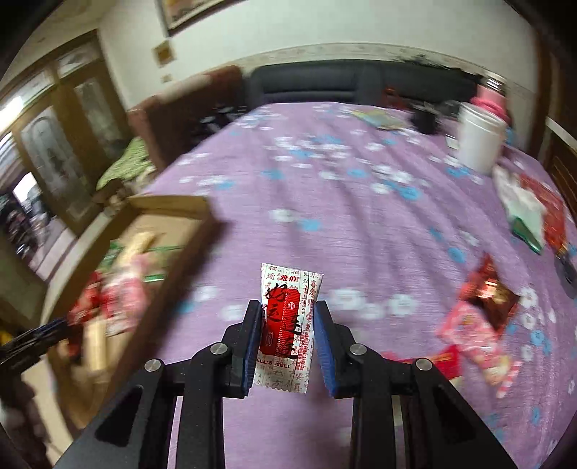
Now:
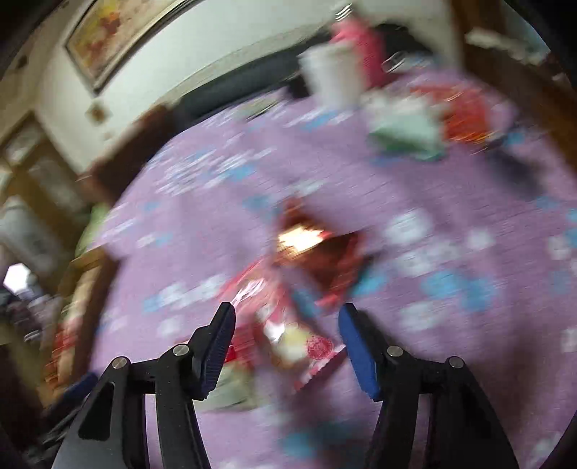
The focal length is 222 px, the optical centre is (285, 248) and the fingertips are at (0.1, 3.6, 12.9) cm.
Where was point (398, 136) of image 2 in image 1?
[527, 225]
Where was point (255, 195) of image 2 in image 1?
[433, 225]
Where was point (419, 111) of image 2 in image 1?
[536, 209]
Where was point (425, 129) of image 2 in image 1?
[538, 226]
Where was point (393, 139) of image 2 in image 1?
[525, 226]
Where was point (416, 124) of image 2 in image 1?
[534, 219]
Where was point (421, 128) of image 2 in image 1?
[536, 224]
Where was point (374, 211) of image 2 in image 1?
[520, 281]
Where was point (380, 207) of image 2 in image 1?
[518, 278]
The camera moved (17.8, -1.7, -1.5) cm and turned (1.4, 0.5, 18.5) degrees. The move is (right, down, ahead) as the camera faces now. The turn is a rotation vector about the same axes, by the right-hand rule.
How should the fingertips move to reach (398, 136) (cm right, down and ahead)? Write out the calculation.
Same point in image 1: (527, 225)
Lens distortion: too large to triangulate
Depth by eye ≈ 17.1 cm
Right of the camera ≈ 10.8 cm
Down from the camera ≈ -10.7 cm
From the fingertips = (right, down, depth) - fingertips = (10.8, -10.7, 17.1) - (0.1, 3.6, 12.9) = (10.7, -14.3, 4.2) cm
Is that point where the fingertips would close? no
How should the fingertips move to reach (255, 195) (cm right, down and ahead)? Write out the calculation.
Same point in image 1: (433, 225)
Lens distortion: too large to triangulate
Depth by eye ≈ 22.3 cm
Right of the camera = (x - centre x) * depth / focal length = (255 - 285) * 22.3 / 222 = -3.0 cm
Down from the camera = (y - centre y) * depth / focal length = (195 - 248) * 22.3 / 222 = -5.3 cm
From the fingertips = (right, down, depth) - fingertips = (-3.0, -5.3, 22.3) - (0.1, 3.6, 12.9) = (-3.1, -8.9, 9.4) cm
Is that point where the fingertips would close? no
